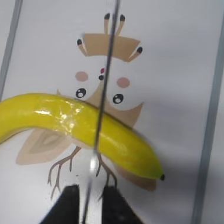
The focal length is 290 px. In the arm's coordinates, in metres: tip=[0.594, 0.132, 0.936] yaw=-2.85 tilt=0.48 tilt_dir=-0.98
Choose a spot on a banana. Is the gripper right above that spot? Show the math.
Banana: pixel (44, 114)
Spot straight below the gripper: (113, 183)
Gap right in the picture ≈ -0.060 m
Gap up in the picture ≈ 0.061 m
Picture right, in the arm's axes = (cos(yaw), sin(yaw)) = (cos(-2.85), sin(-2.85)) = (-0.958, -0.287)
Picture up, in the arm's axes = (-sin(yaw), cos(yaw)) = (0.287, -0.958)
Move = gap right · picture right + gap up · picture up = -0.060 · (-0.958, -0.287) + 0.061 · (0.287, -0.958) = (0.075, -0.041) m
Target = tip + move = (0.594, 0.132) + (0.075, -0.041) = (0.669, 0.091) m
Distance to move = √(0.075² + (-0.041)²) = 0.085 m
Lined up (within 0.02 m)? 0.085 ≥ 0.02, so no
